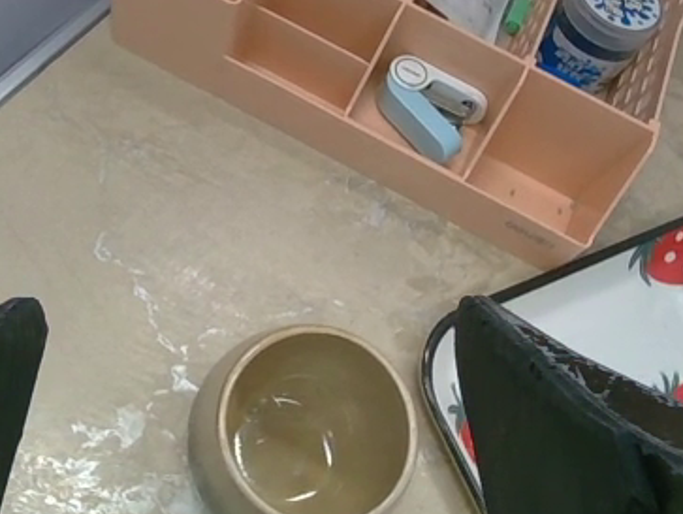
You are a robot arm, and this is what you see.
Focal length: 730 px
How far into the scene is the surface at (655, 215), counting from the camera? 51.6 centimeters.
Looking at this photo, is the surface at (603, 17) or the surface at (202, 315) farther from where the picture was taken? The surface at (603, 17).
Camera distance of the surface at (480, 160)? 49.3 centimeters.
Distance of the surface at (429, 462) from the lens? 40.7 centimeters.
